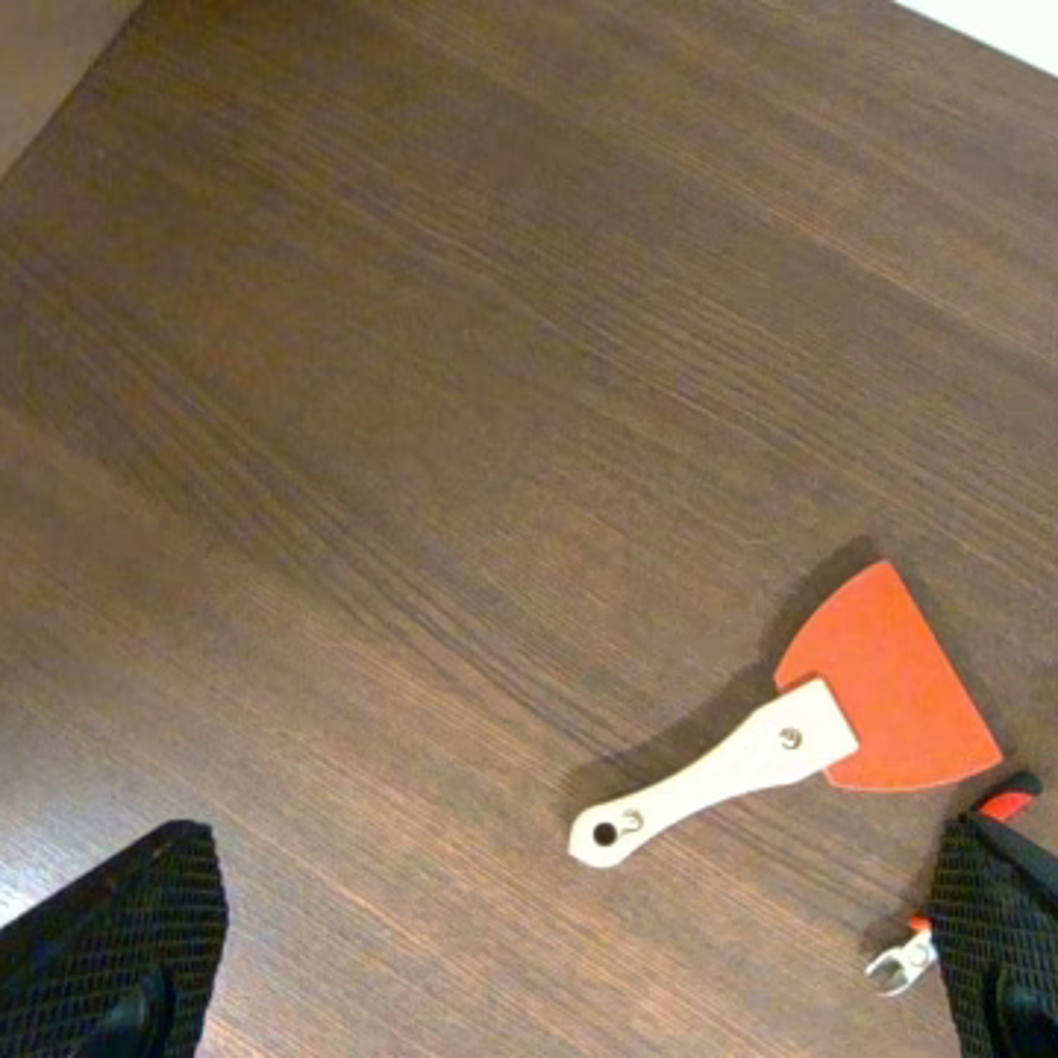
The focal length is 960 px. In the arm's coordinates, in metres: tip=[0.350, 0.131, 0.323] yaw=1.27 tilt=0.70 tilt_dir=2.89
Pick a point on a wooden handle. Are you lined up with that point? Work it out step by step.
Wooden handle: pixel (794, 736)
Where the gripper would land if lowered straight down: (608, 790)
Gap right in the picture ≈ 0.081 m
Gap up in the picture ≈ 0.024 m
Picture right, in the arm's axes = (cos(yaw), sin(yaw)) = (cos(1.27), sin(1.27)) = (0.296, 0.955)
Picture up, in the arm's axes = (-sin(yaw), cos(yaw)) = (-0.955, 0.296)
Move = gap right × picture right + gap up × picture up = 0.081 × (0.296, 0.955) + 0.024 × (-0.955, 0.296) = (0.001, 0.084) m
Target = tip + move = (0.350, 0.131) + (0.001, 0.084) = (0.351, 0.215) m
Distance to move = √(0.001² + 0.084²) = 0.084 m
Lined up (within 0.02 m)? 0.084 ≥ 0.02, so no
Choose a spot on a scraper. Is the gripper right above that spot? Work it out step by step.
Scraper: pixel (871, 721)
Where the gripper would land if lowered straight down: (608, 790)
Gap right in the picture ≈ 0.115 m
Gap up in the picture ≈ 0.031 m
Picture right, in the arm's axes = (cos(yaw), sin(yaw)) = (cos(1.27), sin(1.27)) = (0.296, 0.955)
Picture up, in the arm's axes = (-sin(yaw), cos(yaw)) = (-0.955, 0.296)
Move = gap right × picture right + gap up × picture up = 0.115 × (0.296, 0.955) + 0.031 × (-0.955, 0.296) = (0.004, 0.119) m
Target = tip + move = (0.350, 0.131) + (0.004, 0.119) = (0.354, 0.250) m
Distance to move = √(0.004² + 0.119²) = 0.119 m
Lined up (within 0.02 m)? 0.119 ≥ 0.02, so no
